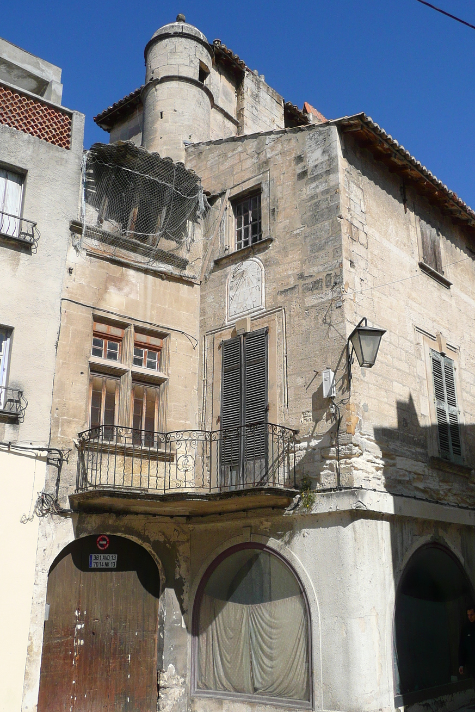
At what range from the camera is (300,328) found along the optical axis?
1092cm

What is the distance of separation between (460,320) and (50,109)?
28.2 ft

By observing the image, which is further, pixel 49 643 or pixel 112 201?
pixel 112 201

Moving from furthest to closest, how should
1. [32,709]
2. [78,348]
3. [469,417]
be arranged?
[469,417]
[78,348]
[32,709]

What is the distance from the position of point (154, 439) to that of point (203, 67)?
9820 mm

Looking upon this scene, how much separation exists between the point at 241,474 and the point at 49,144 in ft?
20.5

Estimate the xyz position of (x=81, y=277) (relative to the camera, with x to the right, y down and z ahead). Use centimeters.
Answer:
(-253, -127, 1124)

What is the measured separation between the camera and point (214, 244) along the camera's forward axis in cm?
1300

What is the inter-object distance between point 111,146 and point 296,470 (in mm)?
6262

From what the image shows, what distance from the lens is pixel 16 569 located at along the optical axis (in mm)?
9321

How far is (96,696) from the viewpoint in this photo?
986 cm

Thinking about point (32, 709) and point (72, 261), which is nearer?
point (32, 709)

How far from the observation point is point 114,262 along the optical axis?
38.6ft

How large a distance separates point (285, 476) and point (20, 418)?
13.0ft

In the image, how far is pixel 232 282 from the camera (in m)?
12.3

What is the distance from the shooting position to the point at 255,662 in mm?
10108

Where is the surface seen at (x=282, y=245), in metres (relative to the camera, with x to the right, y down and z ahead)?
(0.77, -1.88, 11.67)

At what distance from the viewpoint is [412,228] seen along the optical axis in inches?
503

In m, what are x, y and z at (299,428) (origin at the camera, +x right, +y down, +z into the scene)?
(0.95, 1.11, 10.40)

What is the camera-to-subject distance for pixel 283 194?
11974mm

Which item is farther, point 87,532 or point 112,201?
point 112,201

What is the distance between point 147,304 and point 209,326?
120 centimetres

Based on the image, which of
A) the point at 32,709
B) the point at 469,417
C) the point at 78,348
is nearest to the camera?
the point at 32,709
